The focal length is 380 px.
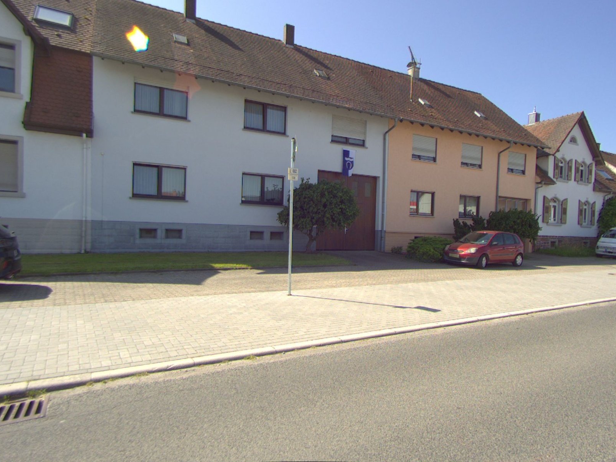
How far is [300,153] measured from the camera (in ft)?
56.6

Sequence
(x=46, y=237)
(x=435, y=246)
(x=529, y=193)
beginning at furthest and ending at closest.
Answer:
(x=529, y=193)
(x=435, y=246)
(x=46, y=237)

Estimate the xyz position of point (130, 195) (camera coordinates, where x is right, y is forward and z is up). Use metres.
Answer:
(-6.59, 14.08, 1.25)

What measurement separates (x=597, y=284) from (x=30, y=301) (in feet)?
46.2

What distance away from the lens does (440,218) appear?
21.3 meters

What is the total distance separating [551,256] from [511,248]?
20.7 feet

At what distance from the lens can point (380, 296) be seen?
321 inches

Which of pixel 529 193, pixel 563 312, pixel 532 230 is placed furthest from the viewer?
pixel 529 193

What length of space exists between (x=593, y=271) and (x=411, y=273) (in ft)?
28.2

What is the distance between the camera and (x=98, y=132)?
1358 cm

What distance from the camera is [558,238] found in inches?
1037

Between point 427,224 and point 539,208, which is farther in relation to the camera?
point 539,208

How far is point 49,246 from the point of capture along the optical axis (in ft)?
42.7

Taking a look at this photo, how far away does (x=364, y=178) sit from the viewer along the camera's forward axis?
63.2ft

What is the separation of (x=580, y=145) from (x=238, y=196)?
84.1ft

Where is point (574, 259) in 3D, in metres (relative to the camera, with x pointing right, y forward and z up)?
(13.73, 19.42, -1.41)

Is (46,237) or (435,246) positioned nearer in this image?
(46,237)

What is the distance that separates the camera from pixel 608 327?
6.19 metres

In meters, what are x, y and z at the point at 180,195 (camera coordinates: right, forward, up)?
(-5.05, 15.06, 1.36)

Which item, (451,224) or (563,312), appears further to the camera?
(451,224)

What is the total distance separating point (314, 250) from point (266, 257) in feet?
11.2

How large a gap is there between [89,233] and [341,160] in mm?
10937

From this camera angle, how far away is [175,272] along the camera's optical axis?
10357 millimetres
